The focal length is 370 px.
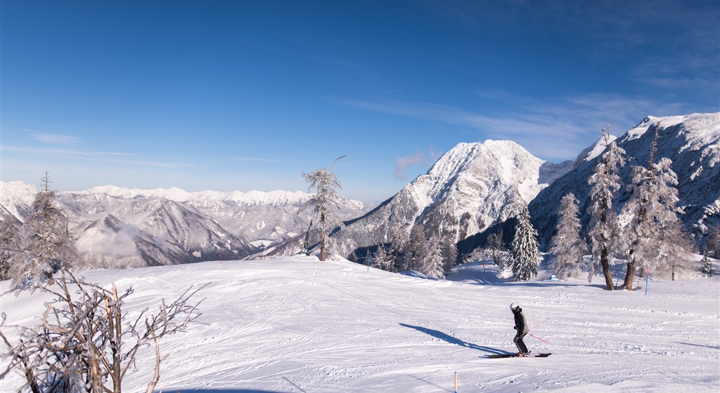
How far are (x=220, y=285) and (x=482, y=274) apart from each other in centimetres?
5137

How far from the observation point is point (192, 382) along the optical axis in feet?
37.6

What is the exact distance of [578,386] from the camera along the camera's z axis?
348 inches

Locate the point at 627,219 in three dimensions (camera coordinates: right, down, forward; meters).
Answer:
(17.31, 1.50, 23.89)

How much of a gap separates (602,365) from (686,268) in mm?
31849

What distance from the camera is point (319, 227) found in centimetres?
3619

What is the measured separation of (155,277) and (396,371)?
2227cm

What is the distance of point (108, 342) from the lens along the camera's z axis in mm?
4898

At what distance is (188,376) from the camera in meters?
12.0

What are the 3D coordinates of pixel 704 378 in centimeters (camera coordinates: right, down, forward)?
(878, 463, 940)

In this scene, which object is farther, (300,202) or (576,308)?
(300,202)

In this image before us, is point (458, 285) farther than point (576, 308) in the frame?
Yes

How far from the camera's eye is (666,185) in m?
22.5

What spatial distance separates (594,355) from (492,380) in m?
4.18

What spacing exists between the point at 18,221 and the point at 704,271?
8088 centimetres

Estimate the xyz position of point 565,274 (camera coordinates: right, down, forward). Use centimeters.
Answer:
(1606, 612, 2888)

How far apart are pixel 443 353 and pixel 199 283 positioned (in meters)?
18.7

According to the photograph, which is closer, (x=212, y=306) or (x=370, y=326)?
(x=370, y=326)

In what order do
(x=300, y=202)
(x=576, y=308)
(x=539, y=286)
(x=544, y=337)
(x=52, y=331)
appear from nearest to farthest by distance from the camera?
(x=52, y=331)
(x=544, y=337)
(x=576, y=308)
(x=539, y=286)
(x=300, y=202)

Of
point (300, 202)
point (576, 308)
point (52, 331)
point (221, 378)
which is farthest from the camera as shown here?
point (300, 202)

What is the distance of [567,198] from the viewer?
29.8 metres

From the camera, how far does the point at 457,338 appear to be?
46.0 ft

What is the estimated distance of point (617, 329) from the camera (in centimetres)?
1456
